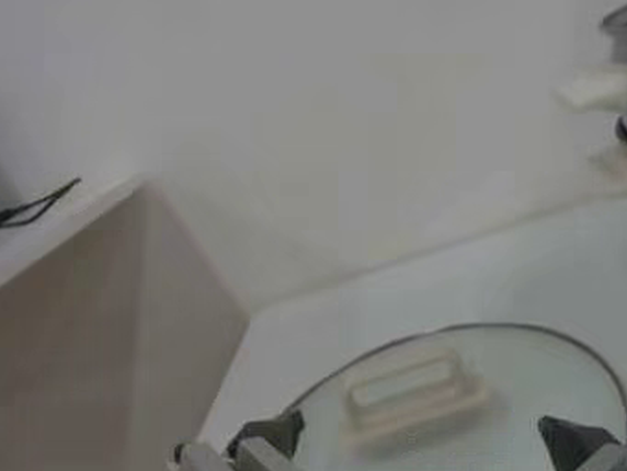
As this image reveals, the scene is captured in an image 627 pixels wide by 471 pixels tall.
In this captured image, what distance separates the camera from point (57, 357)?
85.5 cm

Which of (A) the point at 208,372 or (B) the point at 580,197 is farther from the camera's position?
(A) the point at 208,372

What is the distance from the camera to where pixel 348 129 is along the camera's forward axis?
0.69 metres

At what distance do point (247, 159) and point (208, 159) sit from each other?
0.149 ft

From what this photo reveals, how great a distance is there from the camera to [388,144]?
2.259ft

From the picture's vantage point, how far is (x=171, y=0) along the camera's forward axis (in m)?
0.68

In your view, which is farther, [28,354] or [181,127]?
[28,354]

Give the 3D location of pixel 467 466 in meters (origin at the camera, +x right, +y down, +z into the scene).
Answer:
(0.098, 0.146, 0.366)

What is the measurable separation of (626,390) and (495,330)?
0.14 metres

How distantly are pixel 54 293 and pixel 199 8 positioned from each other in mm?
405

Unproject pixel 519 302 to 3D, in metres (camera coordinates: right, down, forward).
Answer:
(0.187, 0.060, 0.527)

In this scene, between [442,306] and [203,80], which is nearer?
[442,306]

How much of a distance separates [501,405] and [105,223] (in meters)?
0.55

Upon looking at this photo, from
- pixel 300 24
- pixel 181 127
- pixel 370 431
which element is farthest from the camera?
pixel 181 127

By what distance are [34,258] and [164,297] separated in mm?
265

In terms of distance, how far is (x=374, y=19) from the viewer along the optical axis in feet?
2.12

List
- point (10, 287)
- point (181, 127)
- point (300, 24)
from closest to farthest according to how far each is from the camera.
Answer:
point (300, 24) → point (181, 127) → point (10, 287)

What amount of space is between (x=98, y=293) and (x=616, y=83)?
2.208 feet

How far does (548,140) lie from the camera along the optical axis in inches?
25.82

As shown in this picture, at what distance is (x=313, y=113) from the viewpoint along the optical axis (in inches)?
27.27

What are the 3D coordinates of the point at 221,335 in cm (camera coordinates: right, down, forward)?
(-11.7, 13.1, 80.7)

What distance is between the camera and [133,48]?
70.4cm

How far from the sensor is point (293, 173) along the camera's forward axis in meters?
0.72
